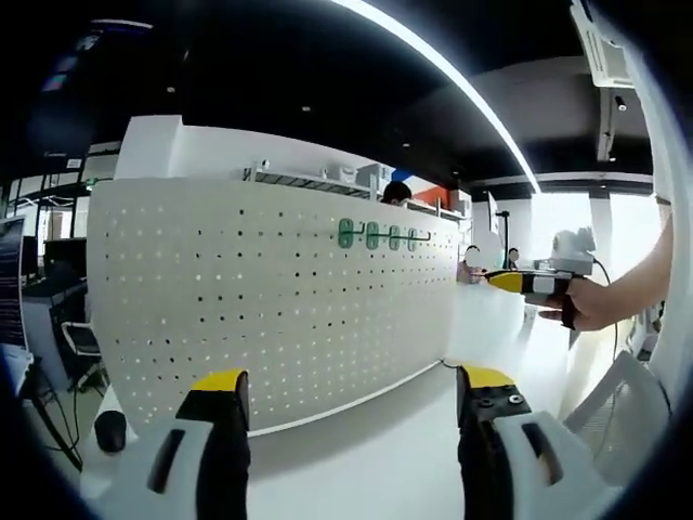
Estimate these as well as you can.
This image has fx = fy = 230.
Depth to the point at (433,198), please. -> About 437.0 cm.
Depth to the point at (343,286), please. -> About 34.5 cm.
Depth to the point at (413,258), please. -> About 43.4 cm.
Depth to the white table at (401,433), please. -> About 29.4 cm.
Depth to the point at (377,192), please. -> About 294.8 cm.
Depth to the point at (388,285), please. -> About 39.9 cm.
